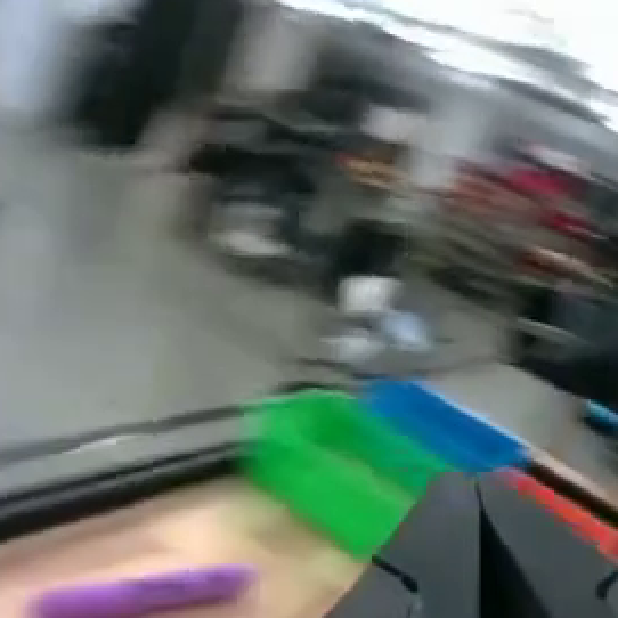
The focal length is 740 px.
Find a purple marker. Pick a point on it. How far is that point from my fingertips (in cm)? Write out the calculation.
Where the fingertips would meet: pixel (483, 507), depth ≈ 11.0 cm
Purple marker: pixel (71, 607), depth ≈ 30.6 cm
Ahead = object depth - fingertip depth = 30.6 - 11.0 = 19.6 cm
Right of the fingertips ≈ -15.3 cm
Down from the fingertips ≈ 7.7 cm
Total distance = √(ahead² + right² + down²) = √(19.6² + (-15.3)² + 7.7²) = 26.0 cm
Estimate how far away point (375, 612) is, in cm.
6.5
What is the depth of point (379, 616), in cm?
6.5
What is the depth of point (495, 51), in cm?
291.4
